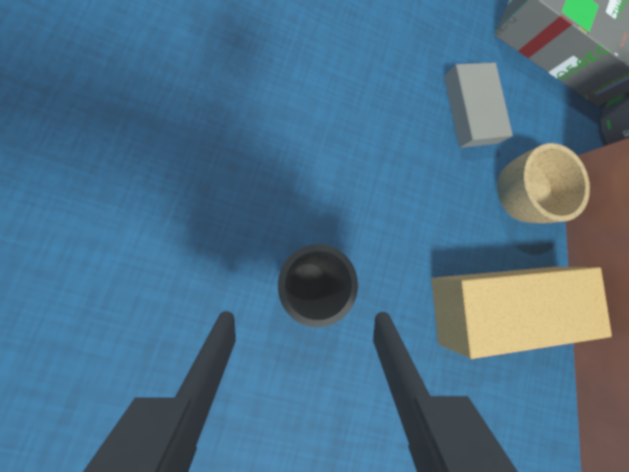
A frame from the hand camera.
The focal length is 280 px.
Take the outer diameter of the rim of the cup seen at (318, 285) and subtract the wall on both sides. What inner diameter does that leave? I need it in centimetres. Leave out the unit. 4.3
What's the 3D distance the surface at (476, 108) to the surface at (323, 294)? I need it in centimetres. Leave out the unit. 20.8
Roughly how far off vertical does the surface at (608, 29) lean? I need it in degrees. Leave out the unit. 90
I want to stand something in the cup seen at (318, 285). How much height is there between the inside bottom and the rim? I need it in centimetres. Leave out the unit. 4.0
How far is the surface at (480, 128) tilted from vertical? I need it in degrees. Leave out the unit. 90
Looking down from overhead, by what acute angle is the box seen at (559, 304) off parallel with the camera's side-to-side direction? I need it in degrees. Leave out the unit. 4
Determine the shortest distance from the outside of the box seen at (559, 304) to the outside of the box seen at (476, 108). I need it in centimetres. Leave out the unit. 11.6
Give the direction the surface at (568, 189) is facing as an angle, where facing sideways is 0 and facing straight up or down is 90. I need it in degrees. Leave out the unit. 5
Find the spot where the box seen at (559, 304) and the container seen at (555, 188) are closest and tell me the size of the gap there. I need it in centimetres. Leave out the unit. 4.0
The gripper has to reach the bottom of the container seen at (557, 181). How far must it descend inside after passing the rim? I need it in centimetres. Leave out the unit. 2.7
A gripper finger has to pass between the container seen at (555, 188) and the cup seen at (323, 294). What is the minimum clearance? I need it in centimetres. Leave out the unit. 16.6
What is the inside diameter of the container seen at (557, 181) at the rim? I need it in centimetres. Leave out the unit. 5.9
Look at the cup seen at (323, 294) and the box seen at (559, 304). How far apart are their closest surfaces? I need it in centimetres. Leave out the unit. 8.1
